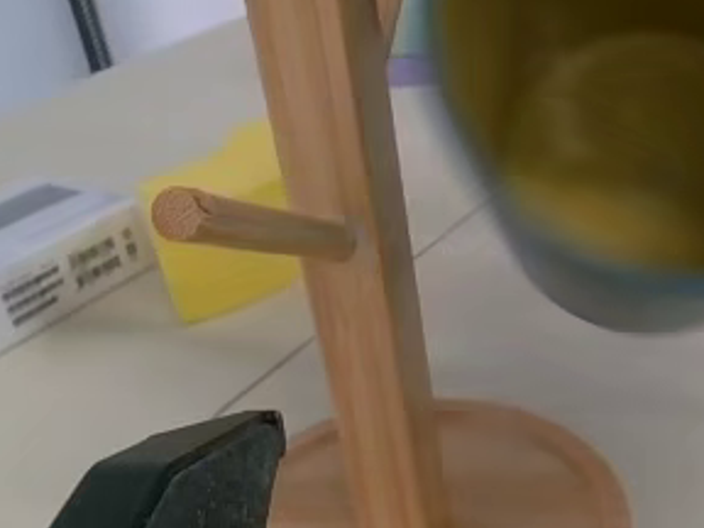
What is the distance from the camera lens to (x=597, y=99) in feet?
0.662

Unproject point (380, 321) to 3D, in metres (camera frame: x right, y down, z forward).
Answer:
(0.007, 0.014, 0.230)

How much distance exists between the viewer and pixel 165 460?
0.081 meters

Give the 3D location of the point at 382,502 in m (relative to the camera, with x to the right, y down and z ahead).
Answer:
(0.008, 0.064, 0.257)

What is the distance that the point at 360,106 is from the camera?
0.683 ft

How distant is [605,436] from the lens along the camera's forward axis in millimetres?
313

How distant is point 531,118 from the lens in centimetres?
20.0

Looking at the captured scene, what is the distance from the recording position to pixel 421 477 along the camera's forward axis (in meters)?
0.255

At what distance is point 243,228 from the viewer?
171mm

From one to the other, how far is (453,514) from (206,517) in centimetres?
21.1

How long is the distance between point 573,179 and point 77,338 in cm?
29.1

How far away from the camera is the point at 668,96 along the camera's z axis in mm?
200

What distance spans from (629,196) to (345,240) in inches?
2.43

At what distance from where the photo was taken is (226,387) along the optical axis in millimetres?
389

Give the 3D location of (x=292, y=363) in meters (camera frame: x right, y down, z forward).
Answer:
(-0.023, 0.040, 0.397)
